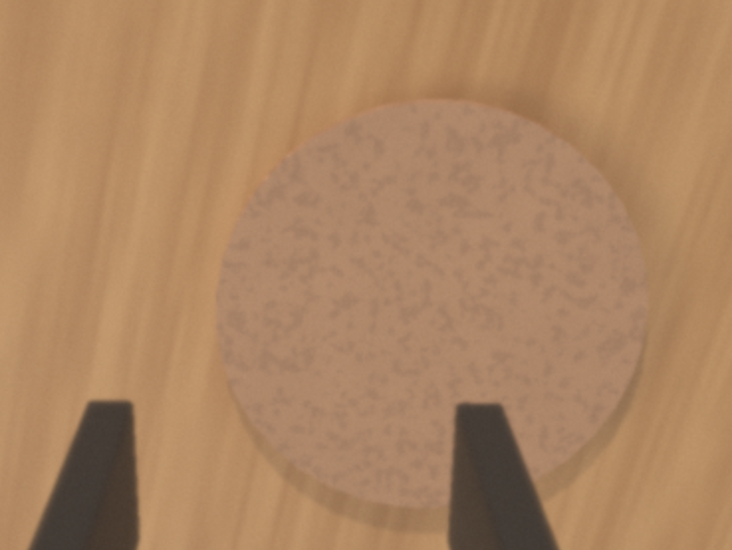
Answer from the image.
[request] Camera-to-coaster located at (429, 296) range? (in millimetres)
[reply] 252
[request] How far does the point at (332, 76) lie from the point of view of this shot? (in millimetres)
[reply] 241
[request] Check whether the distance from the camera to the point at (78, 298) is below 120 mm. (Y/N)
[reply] N
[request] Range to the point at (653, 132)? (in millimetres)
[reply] 246
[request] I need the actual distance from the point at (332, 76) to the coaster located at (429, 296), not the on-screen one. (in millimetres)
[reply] 52
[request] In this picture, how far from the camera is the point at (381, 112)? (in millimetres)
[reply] 239
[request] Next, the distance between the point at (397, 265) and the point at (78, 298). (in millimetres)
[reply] 72
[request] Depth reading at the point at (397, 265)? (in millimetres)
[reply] 249
